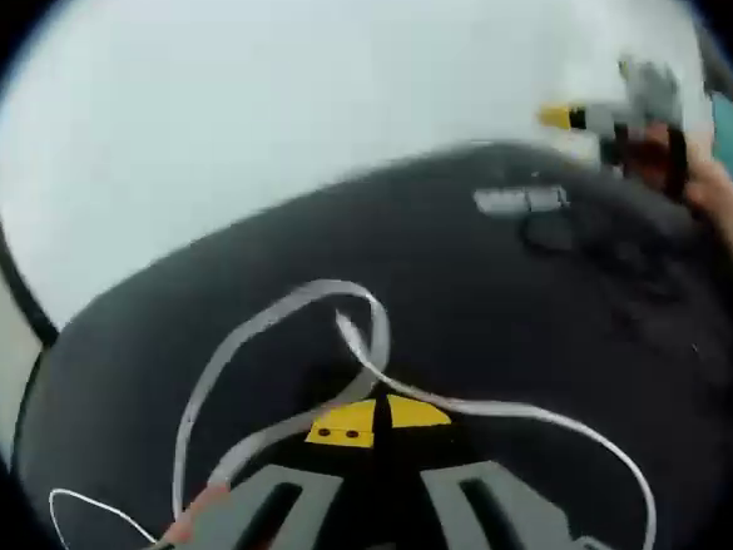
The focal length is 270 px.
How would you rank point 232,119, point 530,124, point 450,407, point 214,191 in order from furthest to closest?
point 530,124, point 214,191, point 232,119, point 450,407

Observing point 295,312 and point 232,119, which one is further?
point 232,119

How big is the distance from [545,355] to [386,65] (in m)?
0.444

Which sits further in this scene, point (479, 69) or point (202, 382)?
point (479, 69)

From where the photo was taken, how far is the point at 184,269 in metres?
0.299

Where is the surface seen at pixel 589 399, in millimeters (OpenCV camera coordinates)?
(97, 53, 75)

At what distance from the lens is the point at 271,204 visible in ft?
1.290

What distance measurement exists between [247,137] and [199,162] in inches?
3.20

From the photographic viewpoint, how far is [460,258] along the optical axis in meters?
0.163

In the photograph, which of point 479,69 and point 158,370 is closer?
point 158,370

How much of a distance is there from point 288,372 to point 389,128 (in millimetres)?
405

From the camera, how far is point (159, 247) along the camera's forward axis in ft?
1.140

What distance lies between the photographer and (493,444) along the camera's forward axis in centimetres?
8.2

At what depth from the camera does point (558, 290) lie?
123 mm

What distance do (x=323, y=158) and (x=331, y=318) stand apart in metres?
0.314

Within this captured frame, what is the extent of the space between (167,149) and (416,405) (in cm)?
43.6

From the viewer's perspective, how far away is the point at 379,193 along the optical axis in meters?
0.273

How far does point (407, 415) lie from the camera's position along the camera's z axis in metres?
0.084

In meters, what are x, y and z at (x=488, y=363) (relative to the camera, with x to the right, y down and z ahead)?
(0.056, 0.041, 0.108)

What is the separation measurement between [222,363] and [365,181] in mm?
255

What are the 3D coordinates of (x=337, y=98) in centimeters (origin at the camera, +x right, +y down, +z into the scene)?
(-4.7, -27.1, 34.1)

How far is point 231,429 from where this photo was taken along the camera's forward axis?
0.376ft

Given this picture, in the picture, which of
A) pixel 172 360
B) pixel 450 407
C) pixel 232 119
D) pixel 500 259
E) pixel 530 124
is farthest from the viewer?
pixel 530 124
